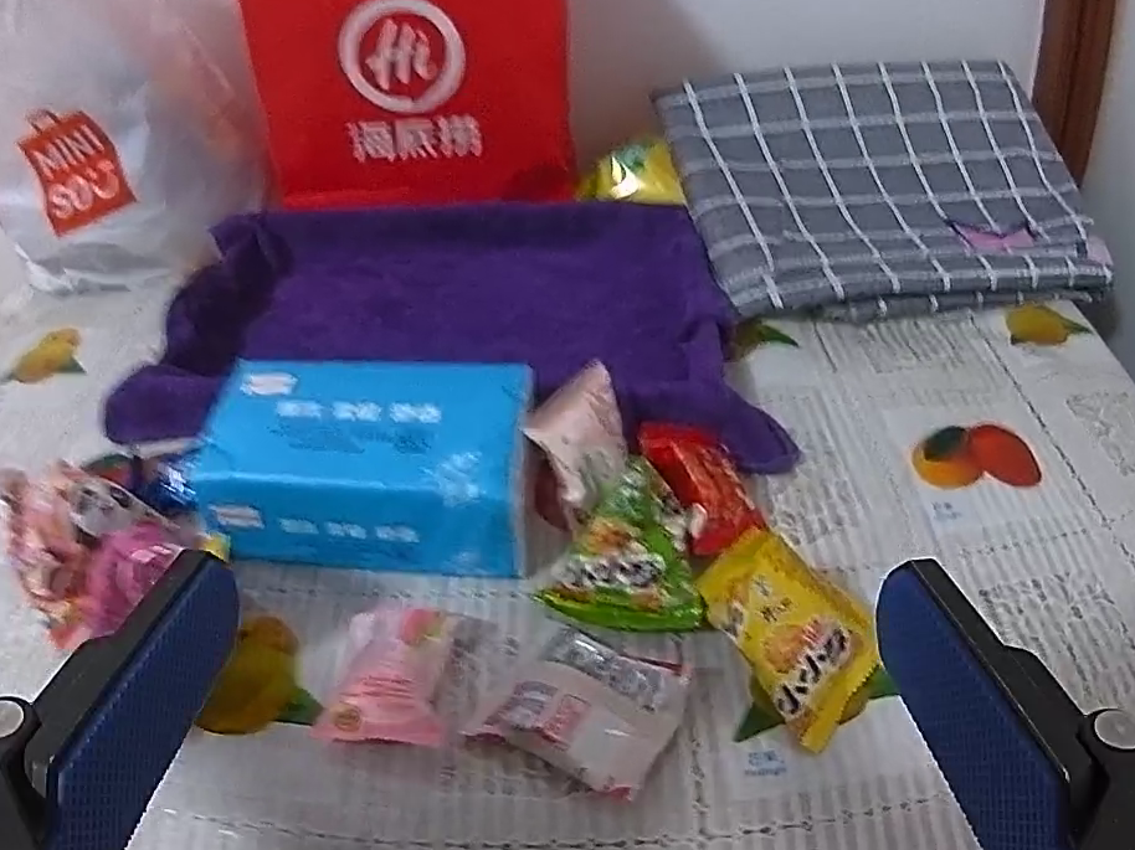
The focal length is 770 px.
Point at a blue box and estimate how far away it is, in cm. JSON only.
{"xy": [338, 463], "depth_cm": 31.9}
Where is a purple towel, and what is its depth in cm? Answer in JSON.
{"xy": [558, 289], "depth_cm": 51.8}
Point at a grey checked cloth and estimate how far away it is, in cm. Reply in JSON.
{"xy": [841, 189], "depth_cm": 53.7}
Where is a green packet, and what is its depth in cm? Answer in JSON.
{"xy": [620, 575], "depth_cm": 30.8}
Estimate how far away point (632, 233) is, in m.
0.54
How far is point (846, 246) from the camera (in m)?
0.49
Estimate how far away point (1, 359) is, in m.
0.49
